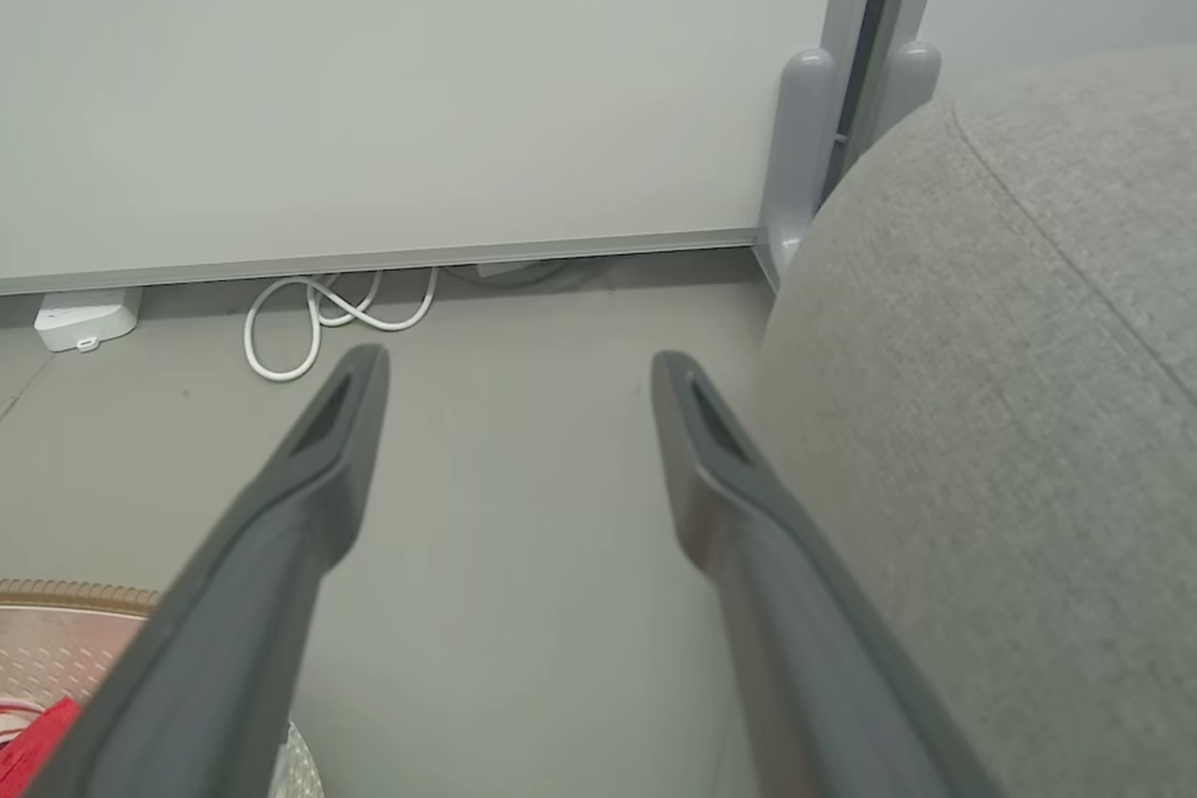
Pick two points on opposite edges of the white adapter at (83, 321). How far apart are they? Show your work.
True size ≈ 10.0 cm
Edge pixels: (34, 325), (136, 317)
Size in pixels = √((136 − 34)² + (325 − 317)²) = 102 px
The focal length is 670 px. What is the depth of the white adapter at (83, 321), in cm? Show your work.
Distance = focal length × true size ÷ size in pixels = 670 × 10.0 ÷ 102 = 65.7 cm
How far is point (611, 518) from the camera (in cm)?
50.0
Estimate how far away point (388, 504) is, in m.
0.526
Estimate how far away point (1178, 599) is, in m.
0.117
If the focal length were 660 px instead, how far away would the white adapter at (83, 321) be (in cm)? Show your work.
Distance = focal length × true size ÷ size in pixels = 660 × 10.0 ÷ 102 = 64.7 cm
